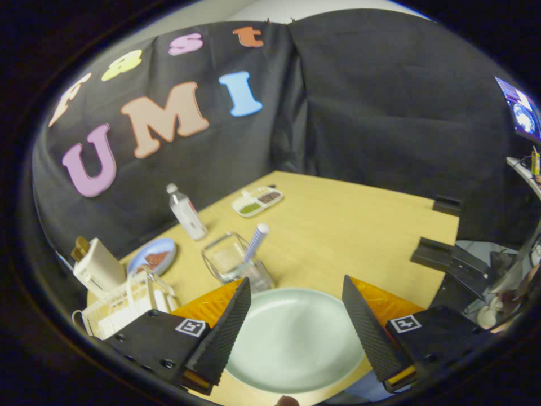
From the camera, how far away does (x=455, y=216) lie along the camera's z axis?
23.7cm

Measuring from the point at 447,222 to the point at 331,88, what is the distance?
91.2 cm

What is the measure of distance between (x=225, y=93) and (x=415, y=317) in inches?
39.01

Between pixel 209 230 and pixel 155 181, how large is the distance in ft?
1.374

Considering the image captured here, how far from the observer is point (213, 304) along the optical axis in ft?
0.322

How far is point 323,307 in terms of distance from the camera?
217 mm

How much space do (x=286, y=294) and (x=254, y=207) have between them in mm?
352

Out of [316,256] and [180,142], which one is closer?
[316,256]

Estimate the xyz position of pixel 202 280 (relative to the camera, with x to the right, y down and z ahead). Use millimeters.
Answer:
(-156, 188, 351)

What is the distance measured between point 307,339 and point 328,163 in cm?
104.1

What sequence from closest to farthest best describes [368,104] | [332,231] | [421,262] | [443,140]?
[421,262] → [332,231] → [443,140] → [368,104]

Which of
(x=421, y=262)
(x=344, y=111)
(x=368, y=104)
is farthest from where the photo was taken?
(x=344, y=111)

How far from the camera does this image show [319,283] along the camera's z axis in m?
0.262

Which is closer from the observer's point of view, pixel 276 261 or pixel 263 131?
pixel 276 261

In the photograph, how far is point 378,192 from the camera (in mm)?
420

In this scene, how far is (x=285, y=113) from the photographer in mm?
880

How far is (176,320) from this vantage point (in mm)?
68

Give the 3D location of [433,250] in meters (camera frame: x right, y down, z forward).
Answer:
(0.248, 0.084, 0.193)

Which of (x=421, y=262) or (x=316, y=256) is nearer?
(x=421, y=262)

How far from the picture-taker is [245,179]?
0.884 meters

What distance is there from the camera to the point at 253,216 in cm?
54.6

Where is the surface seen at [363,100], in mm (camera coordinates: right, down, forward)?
(414, -575, 671)

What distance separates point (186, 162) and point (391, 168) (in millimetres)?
961
